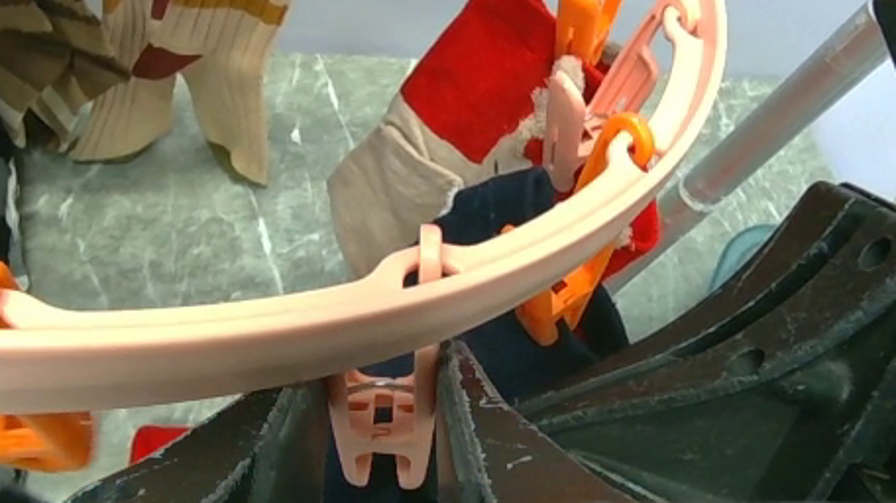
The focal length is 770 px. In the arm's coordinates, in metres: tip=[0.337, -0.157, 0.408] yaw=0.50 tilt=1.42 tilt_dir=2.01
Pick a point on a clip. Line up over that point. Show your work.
Clip: at (382, 447)
Spot straight below the gripper: (387, 355)
Error right in the picture ≈ 0.003 m
Error up in the picture ≈ -0.015 m
Picture right, in the arm's axes = (cos(yaw), sin(yaw)) = (cos(0.50), sin(0.50)) = (0.878, 0.479)
Picture up, in the arm's axes = (-sin(yaw), cos(yaw)) = (-0.479, 0.878)
Move = error right · picture right + error up · picture up = 0.003 · (0.878, 0.479) + (-0.015) · (-0.479, 0.878) = (0.010, -0.012) m
Target = tip + move = (0.337, -0.157) + (0.010, -0.012) = (0.347, -0.169) m
Length of the move = √(0.010² + (-0.012)²) = 0.016 m
Lined up before moving (within 0.02 m)? 0.016 < 0.02, so yes
